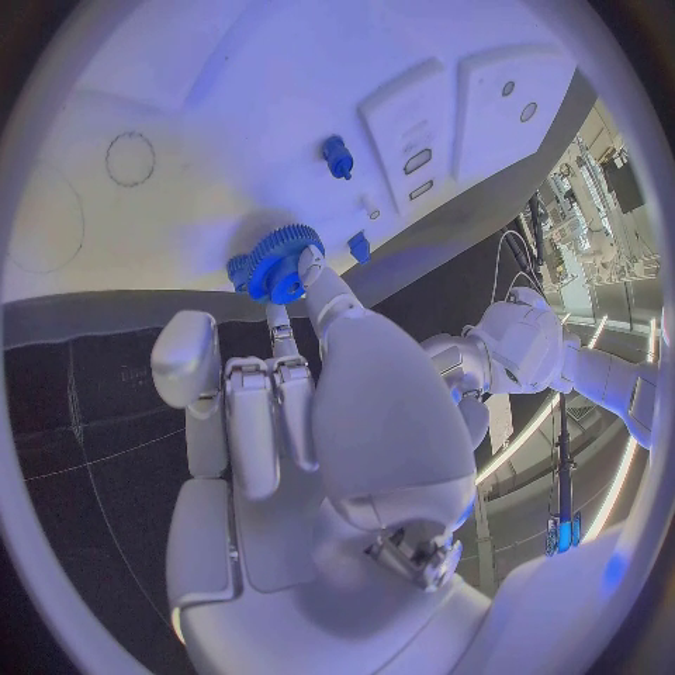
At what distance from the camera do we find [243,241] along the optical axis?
0.125 meters

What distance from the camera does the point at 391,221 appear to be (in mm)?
191

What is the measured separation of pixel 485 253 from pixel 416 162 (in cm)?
59.5

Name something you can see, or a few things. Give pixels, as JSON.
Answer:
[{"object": "blue toothed gear", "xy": [274, 262]}]

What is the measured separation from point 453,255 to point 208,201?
1.958 ft

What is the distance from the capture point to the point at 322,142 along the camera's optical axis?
3.29 inches

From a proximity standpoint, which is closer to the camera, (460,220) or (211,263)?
(211,263)

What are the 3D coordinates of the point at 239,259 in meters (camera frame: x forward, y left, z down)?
(0.131, 0.070, -0.048)

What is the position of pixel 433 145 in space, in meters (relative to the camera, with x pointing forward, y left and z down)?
(0.098, -0.074, -0.111)

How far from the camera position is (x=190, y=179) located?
2.55 inches

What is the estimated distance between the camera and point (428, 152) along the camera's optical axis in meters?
0.103

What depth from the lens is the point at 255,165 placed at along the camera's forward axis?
7.9 cm

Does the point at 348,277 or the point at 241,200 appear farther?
the point at 348,277

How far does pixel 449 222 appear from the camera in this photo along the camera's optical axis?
0.251 meters

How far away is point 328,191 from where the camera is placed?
0.395 ft

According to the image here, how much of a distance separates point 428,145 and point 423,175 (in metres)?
0.029

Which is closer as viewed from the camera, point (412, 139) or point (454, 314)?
point (412, 139)

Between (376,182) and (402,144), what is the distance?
3.7cm
